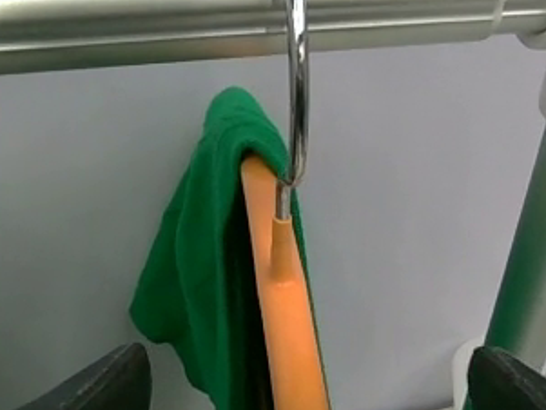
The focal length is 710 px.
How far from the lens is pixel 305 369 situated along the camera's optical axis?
15.4 cm

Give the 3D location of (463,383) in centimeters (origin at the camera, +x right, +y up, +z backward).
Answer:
(16.1, -15.1, -57.7)

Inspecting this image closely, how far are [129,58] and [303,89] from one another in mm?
29

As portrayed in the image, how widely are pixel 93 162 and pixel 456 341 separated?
14.28 inches

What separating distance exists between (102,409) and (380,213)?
0.38 m

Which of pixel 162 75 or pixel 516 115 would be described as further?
pixel 516 115

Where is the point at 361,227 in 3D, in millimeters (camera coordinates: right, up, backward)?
(61, -16, -479)

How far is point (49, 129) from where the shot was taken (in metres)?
0.37

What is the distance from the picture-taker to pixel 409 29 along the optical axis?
124 millimetres

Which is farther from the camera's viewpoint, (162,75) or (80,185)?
(80,185)

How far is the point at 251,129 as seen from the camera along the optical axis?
0.22 m

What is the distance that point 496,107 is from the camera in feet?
1.45

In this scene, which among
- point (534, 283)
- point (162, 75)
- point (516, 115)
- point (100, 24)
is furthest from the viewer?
point (516, 115)

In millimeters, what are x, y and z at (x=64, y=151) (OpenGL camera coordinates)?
(-109, 27, -383)

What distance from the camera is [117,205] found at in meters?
0.41

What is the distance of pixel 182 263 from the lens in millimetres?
336

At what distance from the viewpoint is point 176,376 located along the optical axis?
0.54 meters

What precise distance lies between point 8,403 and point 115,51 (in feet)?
1.49

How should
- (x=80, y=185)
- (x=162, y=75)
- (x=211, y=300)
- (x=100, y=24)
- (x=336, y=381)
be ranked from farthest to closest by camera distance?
(x=336, y=381) → (x=80, y=185) → (x=162, y=75) → (x=211, y=300) → (x=100, y=24)

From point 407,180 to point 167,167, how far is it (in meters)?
0.16

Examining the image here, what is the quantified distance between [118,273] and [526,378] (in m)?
0.36

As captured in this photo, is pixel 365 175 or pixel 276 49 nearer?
pixel 276 49

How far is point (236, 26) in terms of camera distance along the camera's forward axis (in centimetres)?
11.8
